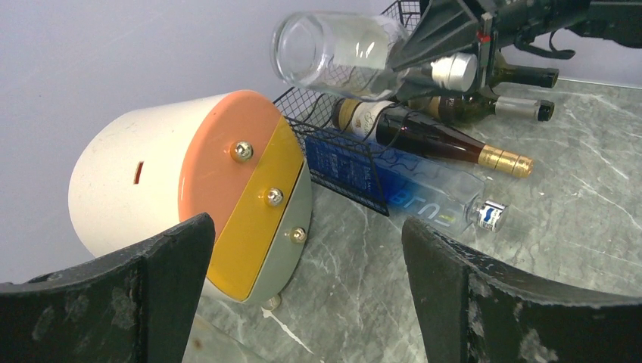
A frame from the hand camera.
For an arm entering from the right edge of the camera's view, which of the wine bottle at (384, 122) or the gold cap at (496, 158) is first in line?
the gold cap
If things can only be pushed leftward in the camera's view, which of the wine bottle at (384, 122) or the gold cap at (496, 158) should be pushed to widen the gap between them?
the wine bottle
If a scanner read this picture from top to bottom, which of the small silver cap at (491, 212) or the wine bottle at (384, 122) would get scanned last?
the small silver cap
